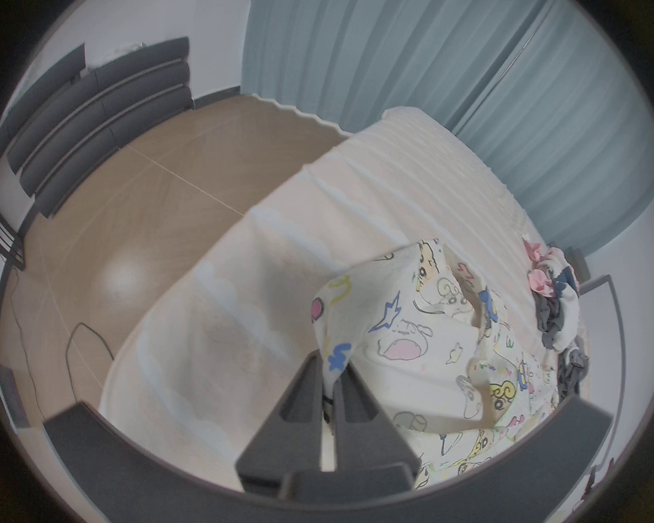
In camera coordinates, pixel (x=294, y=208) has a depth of 169 mm.
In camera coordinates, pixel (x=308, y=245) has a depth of 153 mm.
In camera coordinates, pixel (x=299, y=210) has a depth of 169 mm.
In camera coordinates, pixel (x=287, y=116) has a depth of 1036 mm.
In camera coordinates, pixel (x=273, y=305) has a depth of 120 mm.
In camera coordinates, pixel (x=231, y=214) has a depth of 606 mm.
